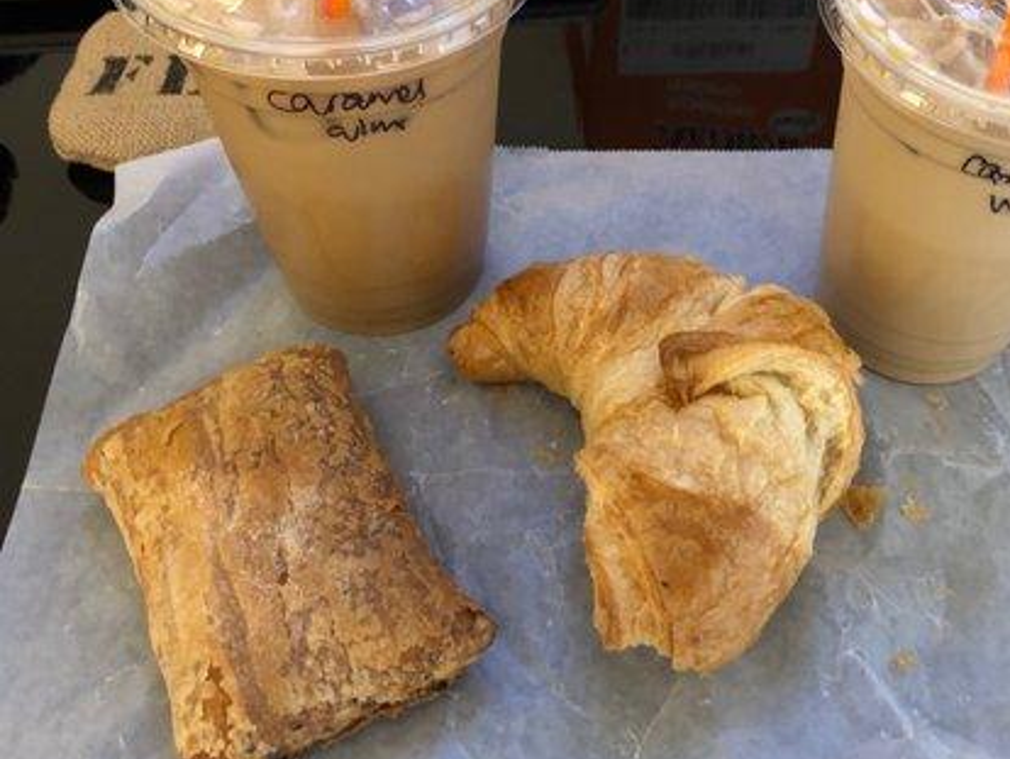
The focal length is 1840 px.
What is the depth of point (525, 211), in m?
0.547
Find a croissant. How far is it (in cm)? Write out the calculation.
Location: (684, 435)
Opposite edges: (596, 259), (767, 616)
Size in pixels = √((767 - 596)² + (616 - 259)²) = 396 px
Actual size ≈ 9.4 cm
Distance from the camera = focal length × actual size / size in pixels = 1840 × 9.4 / 396 = 43.7 cm
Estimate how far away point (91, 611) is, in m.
0.448
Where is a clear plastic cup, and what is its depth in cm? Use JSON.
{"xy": [972, 147], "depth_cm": 43.3}
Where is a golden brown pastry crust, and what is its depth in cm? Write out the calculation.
Location: (276, 567)
Opposite edges: (218, 381), (335, 733)
Size in pixels = √((335 - 218)² + (733 - 381)²) = 371 px
Actual size ≈ 8.7 cm
Distance from the camera = focal length × actual size / size in pixels = 1840 × 8.7 / 371 = 43.1 cm
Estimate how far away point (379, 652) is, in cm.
42.1
